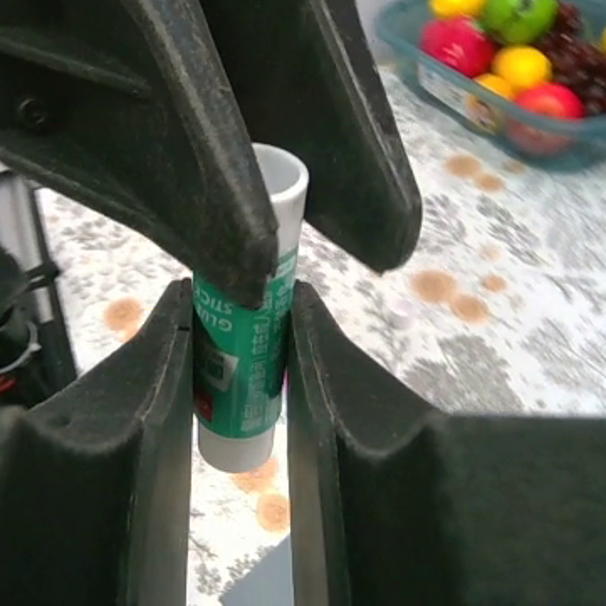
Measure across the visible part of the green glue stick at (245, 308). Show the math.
Real size: about 1.7 cm
Endpoints: (195, 302), (287, 313)
Apparent size = sqrt((287 - 195)^2 + (313 - 302)^2) = 93 px
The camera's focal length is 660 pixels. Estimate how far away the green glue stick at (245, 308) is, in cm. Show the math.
Depth = focal length * real size / apparent size = 660 * 1.7 / 93 = 12.1 cm
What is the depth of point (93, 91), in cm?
12.4
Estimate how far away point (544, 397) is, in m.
0.52
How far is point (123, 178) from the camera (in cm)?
11.8
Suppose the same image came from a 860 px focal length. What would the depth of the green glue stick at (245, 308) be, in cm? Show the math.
Depth = focal length * real size / apparent size = 860 * 1.7 / 93 = 15.7 cm
